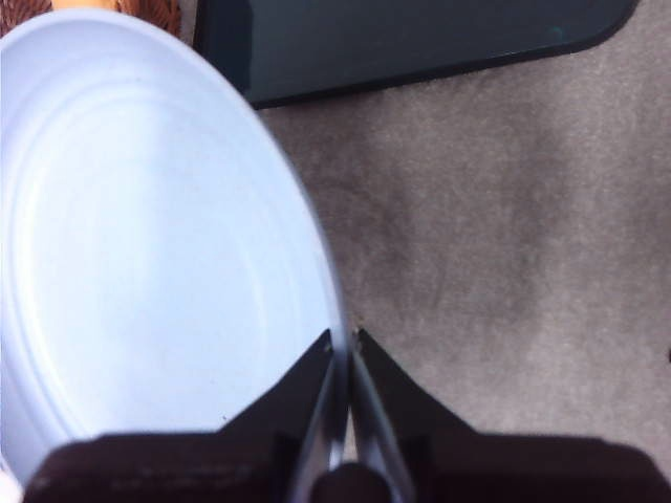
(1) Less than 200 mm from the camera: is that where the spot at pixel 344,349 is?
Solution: Yes
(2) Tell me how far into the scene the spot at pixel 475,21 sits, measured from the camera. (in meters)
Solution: 0.232 m
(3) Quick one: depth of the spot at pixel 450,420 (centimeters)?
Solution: 8.4 cm
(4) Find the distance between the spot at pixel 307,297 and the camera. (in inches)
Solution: 5.8 in
